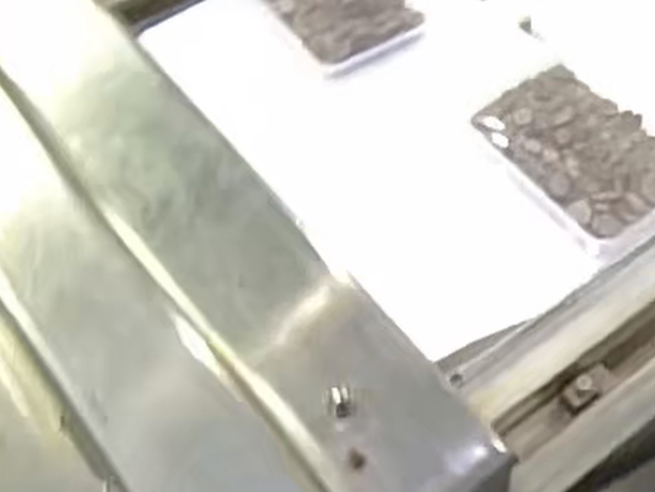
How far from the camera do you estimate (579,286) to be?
669 millimetres

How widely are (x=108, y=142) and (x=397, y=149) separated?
0.671 feet

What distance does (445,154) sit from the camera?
2.413 feet

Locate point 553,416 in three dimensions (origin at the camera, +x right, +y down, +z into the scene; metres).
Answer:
(0.136, 0.104, 0.643)

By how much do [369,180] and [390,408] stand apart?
239mm

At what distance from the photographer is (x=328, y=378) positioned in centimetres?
52.2

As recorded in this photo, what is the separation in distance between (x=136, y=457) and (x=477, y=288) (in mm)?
284

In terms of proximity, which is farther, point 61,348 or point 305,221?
point 305,221

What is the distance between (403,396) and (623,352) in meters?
0.233

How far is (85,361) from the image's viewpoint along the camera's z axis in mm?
474

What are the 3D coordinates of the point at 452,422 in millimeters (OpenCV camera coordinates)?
(59, 83, 505)

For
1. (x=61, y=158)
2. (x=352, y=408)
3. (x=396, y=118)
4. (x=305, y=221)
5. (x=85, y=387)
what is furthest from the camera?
(x=396, y=118)

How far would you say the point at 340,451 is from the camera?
1.660 ft

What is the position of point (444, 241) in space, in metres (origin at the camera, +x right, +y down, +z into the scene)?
(0.075, -0.003, 0.690)

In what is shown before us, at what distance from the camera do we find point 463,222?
70.0cm

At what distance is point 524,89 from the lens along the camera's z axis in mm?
773

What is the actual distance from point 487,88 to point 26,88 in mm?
317

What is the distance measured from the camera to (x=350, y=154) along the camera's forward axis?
2.392 feet

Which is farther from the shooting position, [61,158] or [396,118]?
[396,118]

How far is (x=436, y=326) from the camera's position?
654mm

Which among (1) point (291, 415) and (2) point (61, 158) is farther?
(2) point (61, 158)

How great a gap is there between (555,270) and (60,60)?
33.1cm

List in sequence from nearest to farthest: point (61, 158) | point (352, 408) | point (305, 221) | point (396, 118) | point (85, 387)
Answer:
point (85, 387), point (352, 408), point (61, 158), point (305, 221), point (396, 118)
